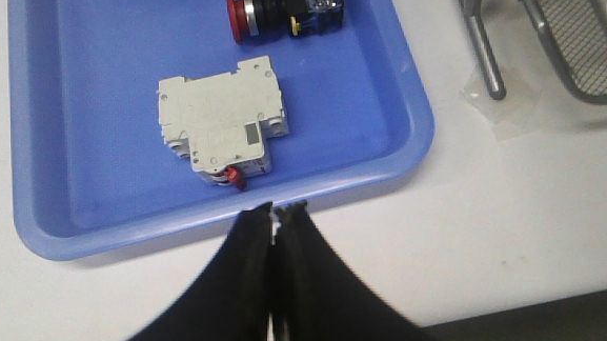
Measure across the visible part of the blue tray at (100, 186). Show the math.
True size ≈ 26.7 cm
Edges: (10, 77), (414, 68)
Apparent size = sqrt((414 - 10)^2 + (77 - 68)^2) = 404 px
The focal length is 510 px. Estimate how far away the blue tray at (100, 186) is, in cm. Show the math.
Distance from the camera = focal length * true size / apparent size = 510 * 26.7 / 404 = 33.7 cm
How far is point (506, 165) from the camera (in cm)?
31.7
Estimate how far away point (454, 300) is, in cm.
29.5
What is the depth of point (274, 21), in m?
0.348
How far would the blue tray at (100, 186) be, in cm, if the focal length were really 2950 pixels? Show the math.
Distance from the camera = focal length * true size / apparent size = 2950 * 26.7 / 404 = 195.0 cm
